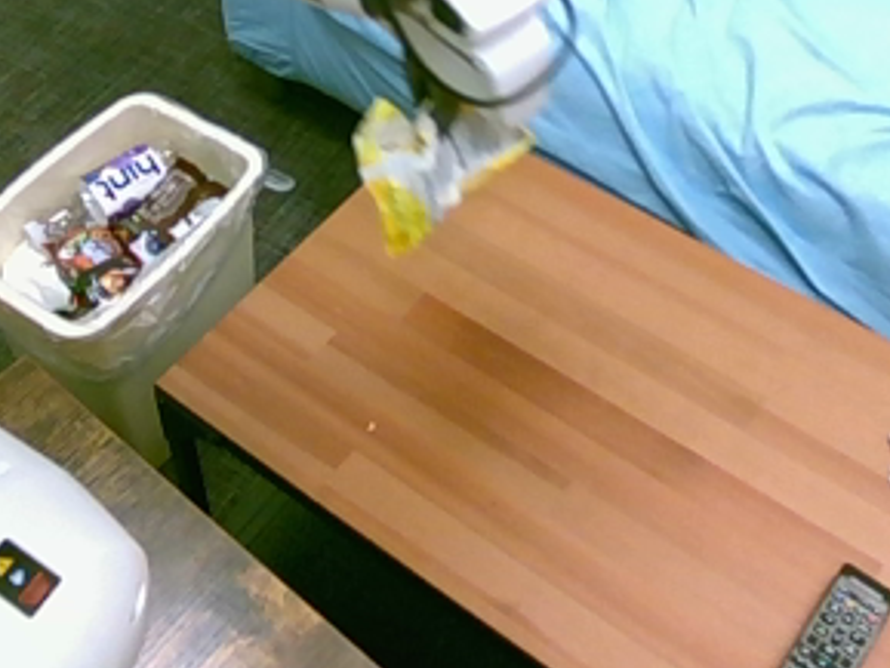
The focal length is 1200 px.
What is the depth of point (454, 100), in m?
0.89
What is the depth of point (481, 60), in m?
0.75
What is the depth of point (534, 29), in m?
0.76
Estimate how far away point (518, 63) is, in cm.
76.3
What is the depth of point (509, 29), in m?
0.76
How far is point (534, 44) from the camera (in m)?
0.76
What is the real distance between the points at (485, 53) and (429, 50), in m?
0.09
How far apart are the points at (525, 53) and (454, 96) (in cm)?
13.2
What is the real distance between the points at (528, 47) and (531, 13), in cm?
2.2
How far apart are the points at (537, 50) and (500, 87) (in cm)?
3.4
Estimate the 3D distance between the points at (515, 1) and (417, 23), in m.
0.10
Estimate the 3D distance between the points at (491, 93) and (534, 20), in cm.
5.4
